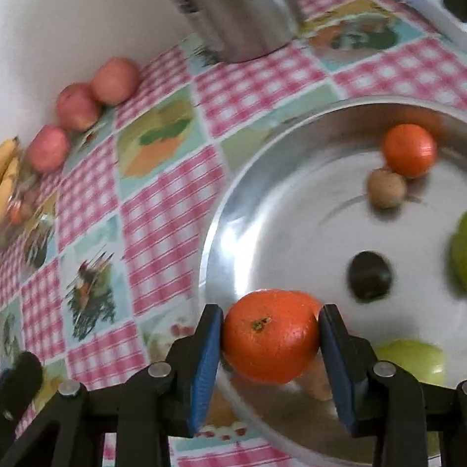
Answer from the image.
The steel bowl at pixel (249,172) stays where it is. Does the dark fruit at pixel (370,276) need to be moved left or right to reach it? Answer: left
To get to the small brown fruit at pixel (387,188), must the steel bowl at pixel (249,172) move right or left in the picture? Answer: right
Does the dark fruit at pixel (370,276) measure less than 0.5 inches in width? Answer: no
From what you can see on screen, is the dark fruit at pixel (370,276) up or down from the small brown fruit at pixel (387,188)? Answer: down
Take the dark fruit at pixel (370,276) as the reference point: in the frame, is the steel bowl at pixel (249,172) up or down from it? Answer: up
